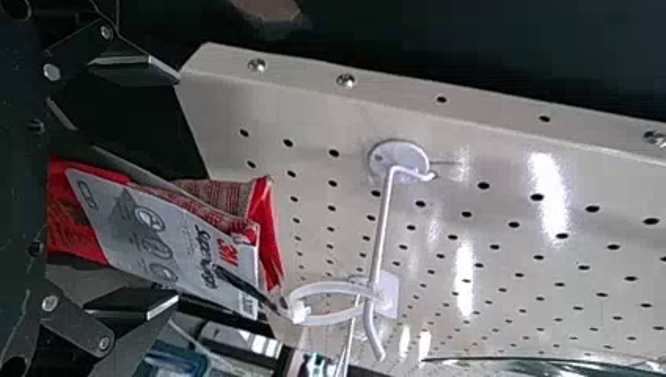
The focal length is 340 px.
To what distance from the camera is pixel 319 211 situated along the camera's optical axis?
0.256 meters

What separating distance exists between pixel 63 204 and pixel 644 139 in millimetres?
273

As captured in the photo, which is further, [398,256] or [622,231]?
[398,256]

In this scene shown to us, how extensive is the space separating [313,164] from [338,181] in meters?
0.021

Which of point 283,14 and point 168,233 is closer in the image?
point 168,233

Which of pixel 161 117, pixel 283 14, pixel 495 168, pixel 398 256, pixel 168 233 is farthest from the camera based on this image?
pixel 161 117

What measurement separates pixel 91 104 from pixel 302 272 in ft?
0.873

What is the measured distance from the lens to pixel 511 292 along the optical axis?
0.911 feet

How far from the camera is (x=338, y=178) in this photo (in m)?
0.220

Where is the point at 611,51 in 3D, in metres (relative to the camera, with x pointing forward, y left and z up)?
(0.168, -0.139, 0.068)

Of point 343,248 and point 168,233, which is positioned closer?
point 168,233

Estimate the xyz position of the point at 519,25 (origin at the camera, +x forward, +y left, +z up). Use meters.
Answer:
(0.172, -0.095, 0.083)

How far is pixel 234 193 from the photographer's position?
5.51 inches

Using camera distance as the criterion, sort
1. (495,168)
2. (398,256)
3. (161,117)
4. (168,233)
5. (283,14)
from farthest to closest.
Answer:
(161,117), (398,256), (283,14), (495,168), (168,233)

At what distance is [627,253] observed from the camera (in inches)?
8.06

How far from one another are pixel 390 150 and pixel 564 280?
0.565 ft

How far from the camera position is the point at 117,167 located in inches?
5.38

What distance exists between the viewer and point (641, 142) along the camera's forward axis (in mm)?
158

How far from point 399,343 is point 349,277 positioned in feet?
0.671

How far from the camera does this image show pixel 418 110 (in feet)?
0.549

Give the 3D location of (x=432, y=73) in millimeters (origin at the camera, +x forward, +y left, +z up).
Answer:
(205, -60, 69)

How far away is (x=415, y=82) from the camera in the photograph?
0.589 feet

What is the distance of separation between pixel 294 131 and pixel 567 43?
15.0 centimetres
